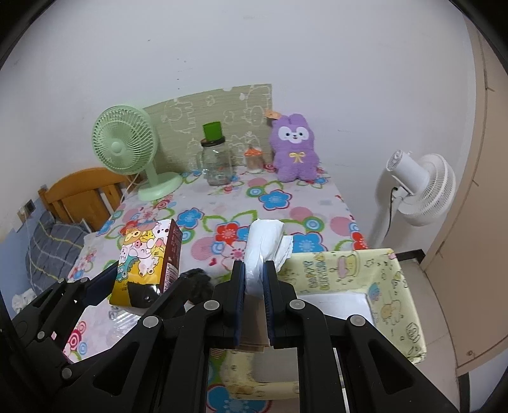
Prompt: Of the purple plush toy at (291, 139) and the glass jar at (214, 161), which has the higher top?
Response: The purple plush toy

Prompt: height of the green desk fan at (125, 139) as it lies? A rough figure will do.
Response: Around 300 millimeters

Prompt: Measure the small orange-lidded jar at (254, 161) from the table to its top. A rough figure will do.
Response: Around 81 millimeters

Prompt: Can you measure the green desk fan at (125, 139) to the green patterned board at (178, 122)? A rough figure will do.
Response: Around 241 millimeters

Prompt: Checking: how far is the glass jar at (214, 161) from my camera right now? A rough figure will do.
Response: Around 534 millimeters

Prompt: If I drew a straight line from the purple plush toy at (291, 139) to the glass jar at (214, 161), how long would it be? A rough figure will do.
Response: Around 230 millimeters

